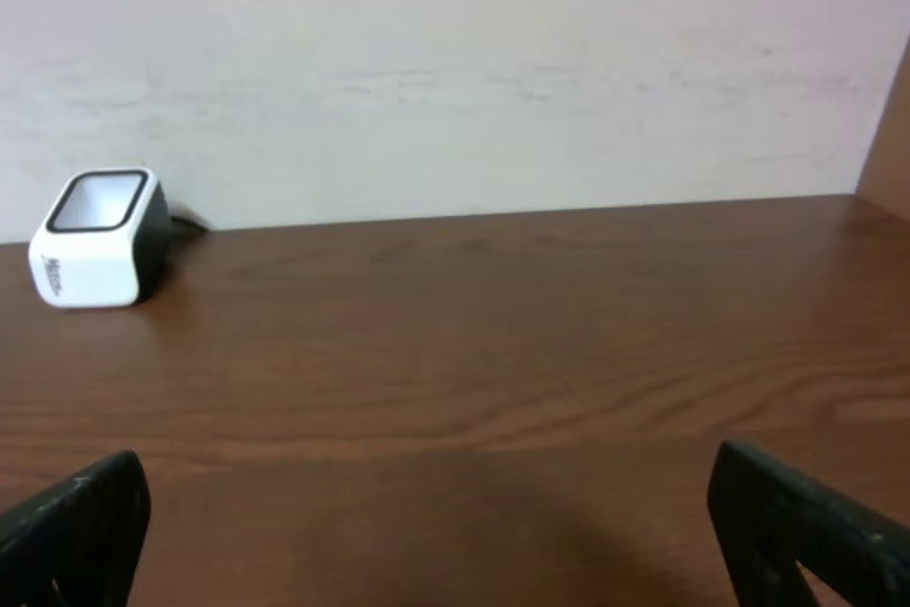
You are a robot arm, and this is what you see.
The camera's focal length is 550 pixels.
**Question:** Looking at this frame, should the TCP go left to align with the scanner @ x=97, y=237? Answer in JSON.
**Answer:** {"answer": true}

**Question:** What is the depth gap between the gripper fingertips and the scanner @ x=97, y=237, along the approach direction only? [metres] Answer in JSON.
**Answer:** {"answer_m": 0.352}

